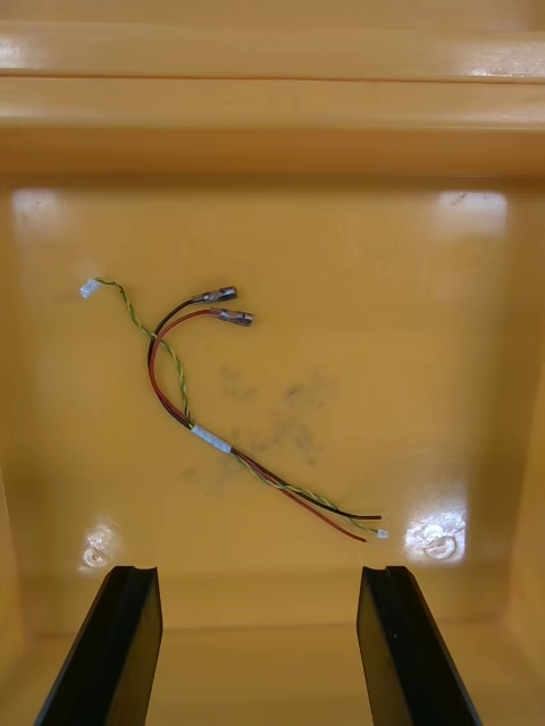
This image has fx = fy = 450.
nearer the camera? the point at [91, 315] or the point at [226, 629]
the point at [91, 315]
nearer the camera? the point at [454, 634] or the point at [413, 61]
the point at [413, 61]
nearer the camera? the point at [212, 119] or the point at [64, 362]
the point at [212, 119]
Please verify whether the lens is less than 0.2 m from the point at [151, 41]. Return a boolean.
true
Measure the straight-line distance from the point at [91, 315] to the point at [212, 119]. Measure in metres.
0.119 m
